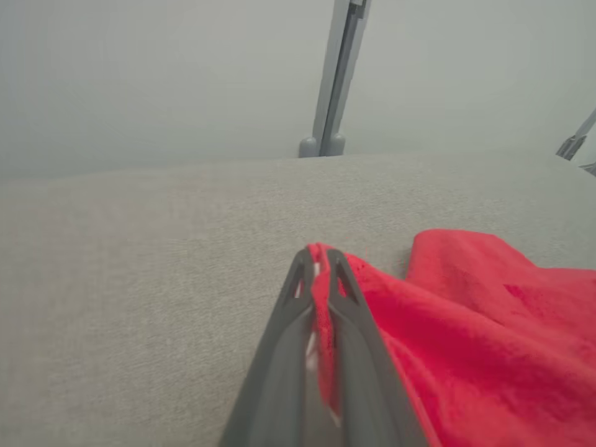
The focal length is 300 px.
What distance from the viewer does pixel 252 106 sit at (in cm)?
58.9

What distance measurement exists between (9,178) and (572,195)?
89.7cm

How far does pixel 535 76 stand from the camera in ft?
2.525

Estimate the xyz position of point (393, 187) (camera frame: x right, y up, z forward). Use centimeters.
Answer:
(11.2, 4.2, 34.9)

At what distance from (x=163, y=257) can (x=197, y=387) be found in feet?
0.335

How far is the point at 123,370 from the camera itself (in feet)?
0.563

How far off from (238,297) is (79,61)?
0.461 meters

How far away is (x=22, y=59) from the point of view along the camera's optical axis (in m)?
0.434

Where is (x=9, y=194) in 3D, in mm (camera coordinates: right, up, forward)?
(-248, 25, 274)

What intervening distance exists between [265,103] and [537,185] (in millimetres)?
486

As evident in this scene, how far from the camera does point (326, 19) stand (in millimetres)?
535

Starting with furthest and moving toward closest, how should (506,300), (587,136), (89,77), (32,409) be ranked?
1. (587,136)
2. (89,77)
3. (506,300)
4. (32,409)

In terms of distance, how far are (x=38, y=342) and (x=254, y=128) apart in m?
0.515

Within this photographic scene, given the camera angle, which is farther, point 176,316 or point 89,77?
point 89,77

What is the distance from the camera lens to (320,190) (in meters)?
0.328

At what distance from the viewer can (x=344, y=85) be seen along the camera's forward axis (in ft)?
2.085

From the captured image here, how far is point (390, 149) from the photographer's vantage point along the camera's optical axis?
31.19 inches

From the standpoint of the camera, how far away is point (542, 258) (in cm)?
29.2

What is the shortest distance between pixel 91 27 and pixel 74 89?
0.095 m

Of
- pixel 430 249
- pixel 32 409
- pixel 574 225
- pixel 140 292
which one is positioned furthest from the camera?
pixel 574 225

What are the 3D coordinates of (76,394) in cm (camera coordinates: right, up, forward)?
(-11.6, -9.0, 16.1)

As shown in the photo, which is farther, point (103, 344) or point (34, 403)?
point (103, 344)

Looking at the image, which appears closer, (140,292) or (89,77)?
(140,292)
